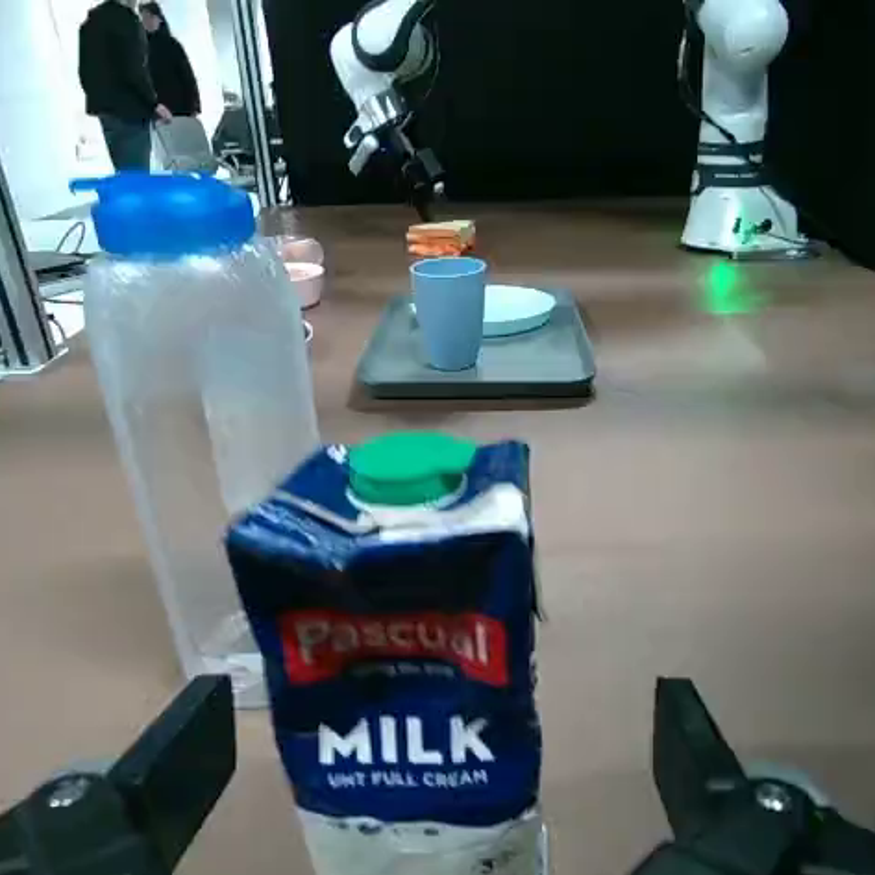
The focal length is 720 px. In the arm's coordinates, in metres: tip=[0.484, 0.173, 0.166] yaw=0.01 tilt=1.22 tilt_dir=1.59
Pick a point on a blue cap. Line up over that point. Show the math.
Blue cap: at (169, 213)
Going straight down, the gripper lands at: (465, 872)
Error right in the image ~ -0.109 m
Error up in the image ~ 0.165 m
Image right, in the arm's axes = (cos(yaw), sin(yaw)) = (cos(0.01), sin(0.01)) = (1.000, 0.010)
Image up, in the arm's axes = (-sin(yaw), cos(yaw)) = (-0.010, 1.000)
Move = error right * image right + error up * image up = -0.109 * (1.000, 0.010) + 0.165 * (-0.010, 1.000) = (-0.111, 0.164) m
New position = tip + move = (0.484, 0.173) + (-0.111, 0.164) = (0.373, 0.337) m
Length of the move = sqrt((-0.111)**2 + 0.164**2) = 0.198 m
Lined up already (within 0.02 m)? 0.198 >= 0.02, so no
